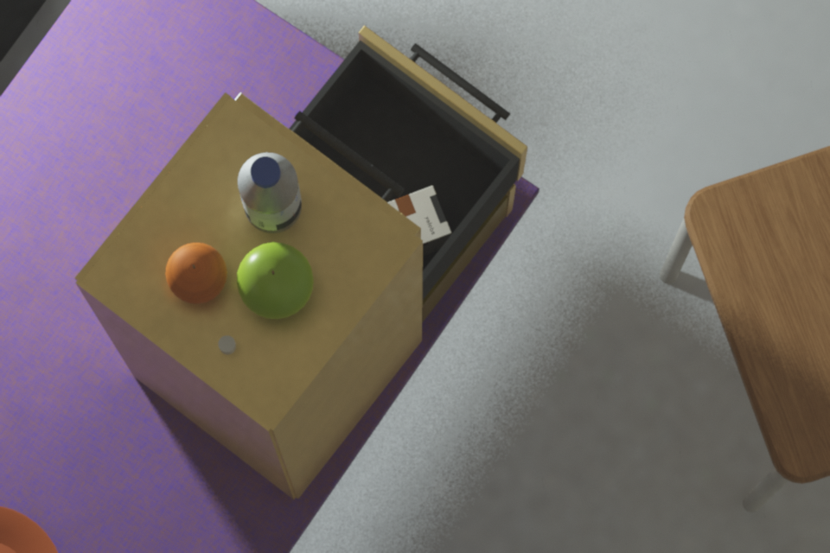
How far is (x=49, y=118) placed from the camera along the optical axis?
11.705 feet

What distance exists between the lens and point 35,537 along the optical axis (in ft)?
11.301

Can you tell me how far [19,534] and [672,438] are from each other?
121.9 cm

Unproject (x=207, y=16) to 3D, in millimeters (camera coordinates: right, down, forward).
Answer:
(-272, -339, 3595)

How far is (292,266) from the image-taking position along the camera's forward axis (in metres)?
2.837

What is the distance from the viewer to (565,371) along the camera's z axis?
4.294m

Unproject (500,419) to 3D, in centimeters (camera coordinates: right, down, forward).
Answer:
(13.2, 22.2, 427.9)

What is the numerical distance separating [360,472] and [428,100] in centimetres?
109.7

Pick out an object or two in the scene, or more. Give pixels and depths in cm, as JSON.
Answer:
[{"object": "bottle", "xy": [270, 193], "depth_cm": 278.8}]

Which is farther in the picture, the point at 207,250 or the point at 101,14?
the point at 101,14

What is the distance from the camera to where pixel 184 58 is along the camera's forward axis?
11.757ft

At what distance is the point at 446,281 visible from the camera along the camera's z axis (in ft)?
11.296

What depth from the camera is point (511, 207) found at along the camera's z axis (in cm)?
351.1

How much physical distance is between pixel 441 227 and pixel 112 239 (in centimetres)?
52.3

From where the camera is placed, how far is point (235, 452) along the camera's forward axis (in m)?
3.444

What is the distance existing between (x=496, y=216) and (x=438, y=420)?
0.880m

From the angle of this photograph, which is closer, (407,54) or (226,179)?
(226,179)

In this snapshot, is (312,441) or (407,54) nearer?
(312,441)
